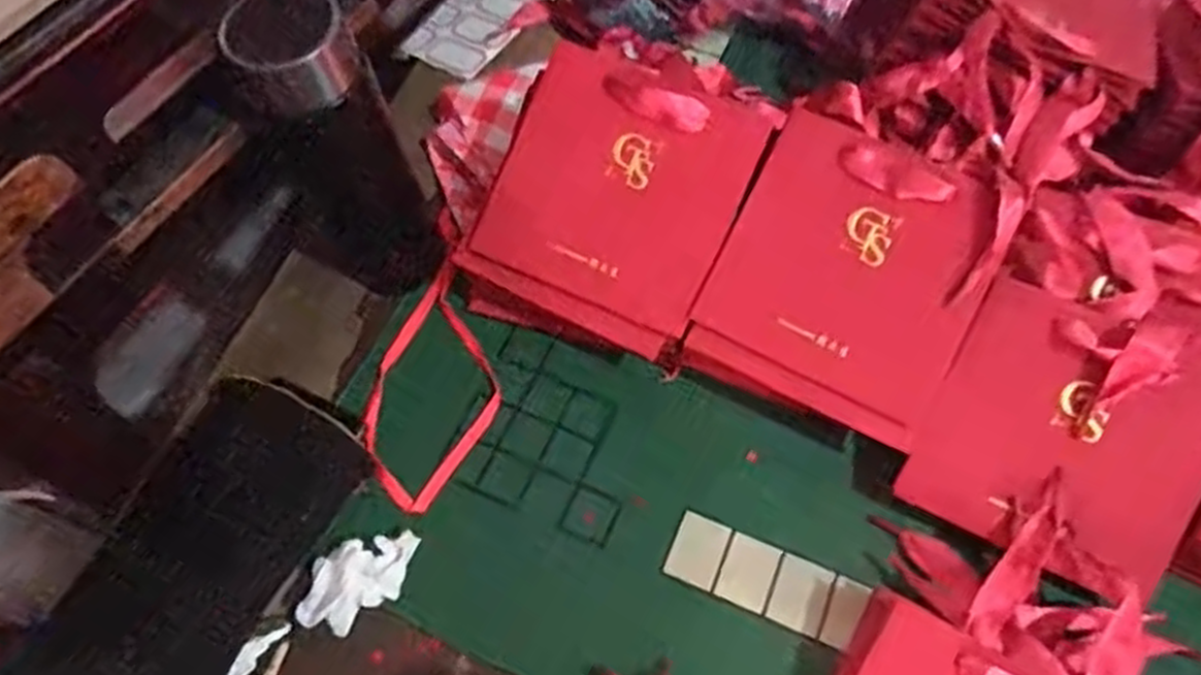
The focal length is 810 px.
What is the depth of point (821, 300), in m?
0.462
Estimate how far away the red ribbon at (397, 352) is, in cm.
51.6
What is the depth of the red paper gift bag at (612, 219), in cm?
48.6
